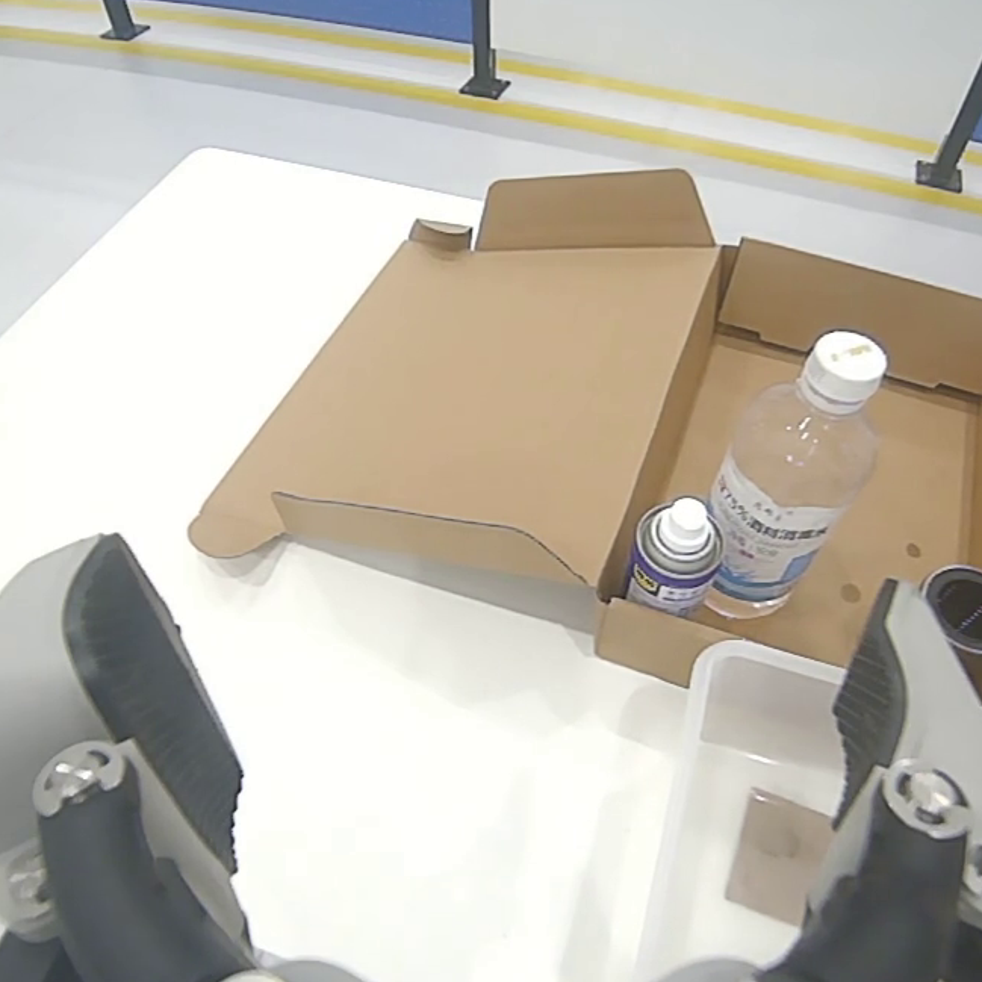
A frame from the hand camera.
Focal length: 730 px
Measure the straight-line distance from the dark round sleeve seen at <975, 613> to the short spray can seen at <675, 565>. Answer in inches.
6 in.
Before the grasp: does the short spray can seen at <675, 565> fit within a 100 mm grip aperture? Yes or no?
Yes.
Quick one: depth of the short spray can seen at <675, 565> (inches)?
14 in.
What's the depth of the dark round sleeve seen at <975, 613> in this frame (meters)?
0.36 m.
